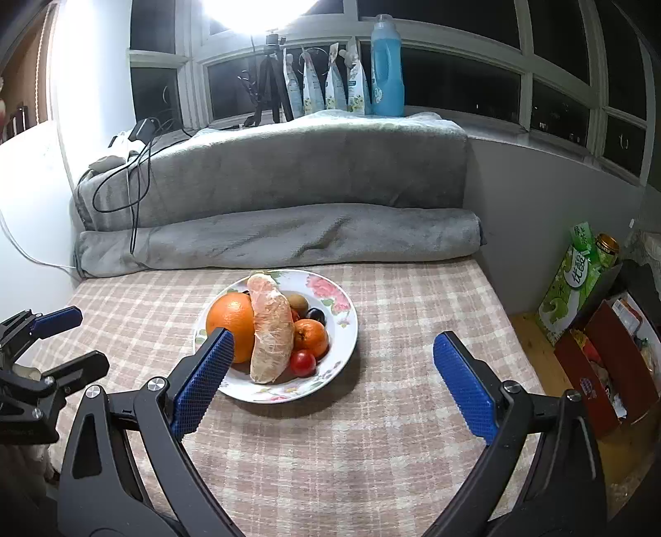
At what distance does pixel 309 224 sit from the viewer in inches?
14.64

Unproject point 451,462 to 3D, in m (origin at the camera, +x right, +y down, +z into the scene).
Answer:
(0.100, 0.169, 0.146)

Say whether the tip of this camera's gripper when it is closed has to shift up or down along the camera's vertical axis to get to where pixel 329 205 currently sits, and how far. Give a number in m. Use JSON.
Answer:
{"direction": "up", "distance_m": 0.118}

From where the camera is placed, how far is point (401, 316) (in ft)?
0.960

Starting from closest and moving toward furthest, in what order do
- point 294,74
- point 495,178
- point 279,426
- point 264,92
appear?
1. point 279,426
2. point 495,178
3. point 264,92
4. point 294,74

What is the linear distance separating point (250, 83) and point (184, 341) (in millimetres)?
456

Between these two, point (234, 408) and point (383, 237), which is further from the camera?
point (383, 237)

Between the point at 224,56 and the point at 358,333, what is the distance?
1.198m

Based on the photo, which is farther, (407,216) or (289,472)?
(407,216)

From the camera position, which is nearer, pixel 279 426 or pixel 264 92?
pixel 279 426

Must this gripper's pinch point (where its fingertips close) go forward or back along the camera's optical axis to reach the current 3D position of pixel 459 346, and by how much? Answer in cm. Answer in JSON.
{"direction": "back", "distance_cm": 3.8}

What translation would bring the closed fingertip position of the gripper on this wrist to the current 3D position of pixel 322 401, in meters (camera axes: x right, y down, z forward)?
(-0.010, 0.093, 0.081)

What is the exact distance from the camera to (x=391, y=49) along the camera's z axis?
0.450 meters

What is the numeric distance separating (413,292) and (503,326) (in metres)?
0.130

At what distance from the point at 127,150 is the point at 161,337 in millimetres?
407

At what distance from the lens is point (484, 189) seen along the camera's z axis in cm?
36.1

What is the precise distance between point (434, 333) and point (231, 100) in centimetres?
121.0

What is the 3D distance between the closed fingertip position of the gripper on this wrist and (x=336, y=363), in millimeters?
105

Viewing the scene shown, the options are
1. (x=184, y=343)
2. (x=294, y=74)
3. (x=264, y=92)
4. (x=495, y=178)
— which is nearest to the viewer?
(x=184, y=343)

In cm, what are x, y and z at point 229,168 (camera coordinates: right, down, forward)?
(-15.8, -14.2, 35.2)

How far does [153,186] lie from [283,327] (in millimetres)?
367

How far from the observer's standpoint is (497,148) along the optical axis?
320 millimetres

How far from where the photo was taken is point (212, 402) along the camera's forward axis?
20.6 centimetres

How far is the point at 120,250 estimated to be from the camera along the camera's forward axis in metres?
0.384

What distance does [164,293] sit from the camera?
34.5 cm

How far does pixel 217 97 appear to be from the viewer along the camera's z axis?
0.919 meters

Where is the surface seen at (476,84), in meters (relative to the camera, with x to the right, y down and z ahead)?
(0.673, -0.820, 0.832)
